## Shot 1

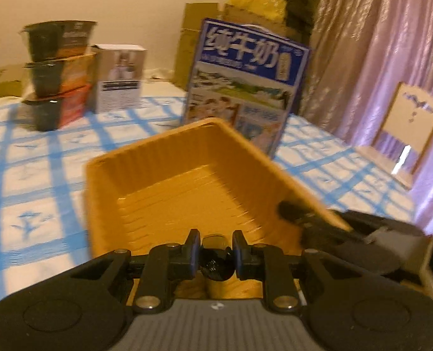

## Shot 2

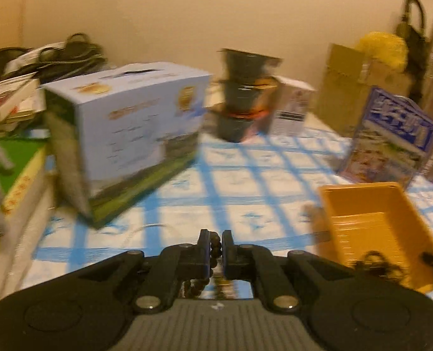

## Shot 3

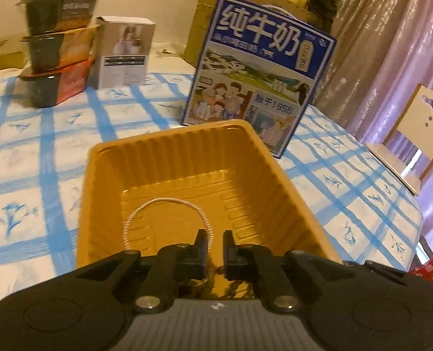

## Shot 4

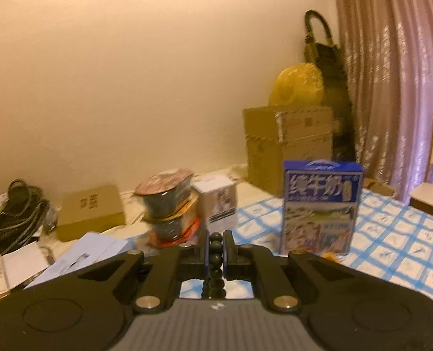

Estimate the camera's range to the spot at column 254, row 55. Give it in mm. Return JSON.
{"estimate_mm": 1381}
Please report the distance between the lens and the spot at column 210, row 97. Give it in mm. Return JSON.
{"estimate_mm": 1315}
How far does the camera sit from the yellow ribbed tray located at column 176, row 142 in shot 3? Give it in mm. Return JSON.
{"estimate_mm": 295}
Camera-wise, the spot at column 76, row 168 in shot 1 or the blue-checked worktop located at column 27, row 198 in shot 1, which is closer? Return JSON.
{"estimate": "blue-checked worktop located at column 27, row 198 in shot 1"}
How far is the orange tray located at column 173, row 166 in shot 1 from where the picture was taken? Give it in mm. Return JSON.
{"estimate_mm": 341}
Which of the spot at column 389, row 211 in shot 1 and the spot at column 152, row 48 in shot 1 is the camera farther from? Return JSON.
{"estimate": "spot at column 152, row 48 in shot 1"}
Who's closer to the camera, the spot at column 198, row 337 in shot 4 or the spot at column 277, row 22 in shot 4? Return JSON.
{"estimate": "spot at column 198, row 337 in shot 4"}
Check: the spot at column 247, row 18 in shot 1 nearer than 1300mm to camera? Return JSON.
{"estimate": true}
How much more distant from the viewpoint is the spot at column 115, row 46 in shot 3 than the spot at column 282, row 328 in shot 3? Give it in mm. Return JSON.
{"estimate_mm": 413}
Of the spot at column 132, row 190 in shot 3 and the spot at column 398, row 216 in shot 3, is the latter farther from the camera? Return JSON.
{"estimate": true}
